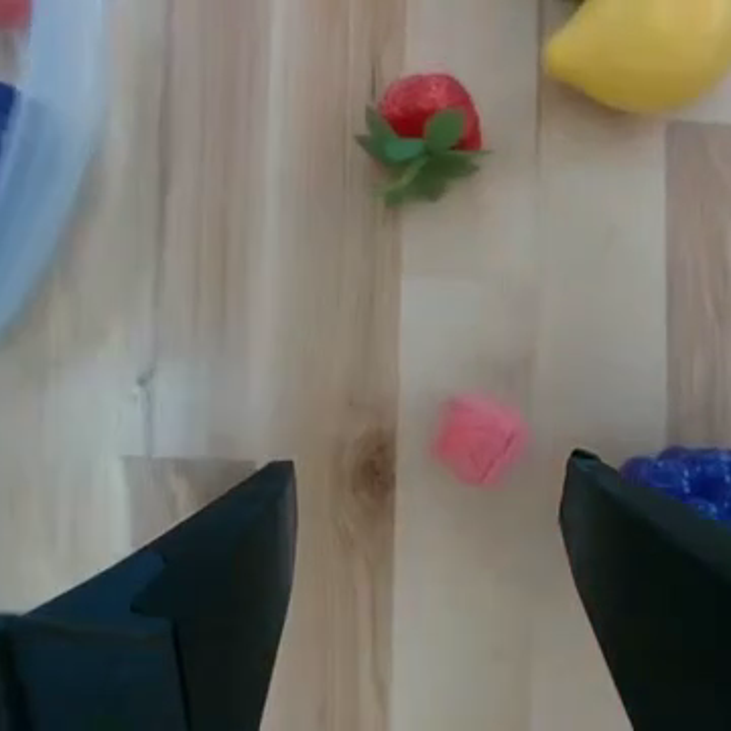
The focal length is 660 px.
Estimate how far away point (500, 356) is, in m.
0.210
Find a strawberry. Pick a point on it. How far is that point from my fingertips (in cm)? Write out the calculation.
Where the fingertips would meet: at (425, 487), depth ≈ 11.0 cm
Strawberry: at (423, 141), depth ≈ 18.5 cm
Forward = object depth - fingertip depth = 18.5 - 11.0 = 7.5 cm
Right of the fingertips ≈ 0.7 cm
Down from the fingertips ≈ -8.4 cm
Distance = √(forward² + right² + down²) = √(7.5² + 0.7² + (-8.4)²) = 11.3 cm
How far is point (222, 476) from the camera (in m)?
0.203
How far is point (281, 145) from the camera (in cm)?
21.0
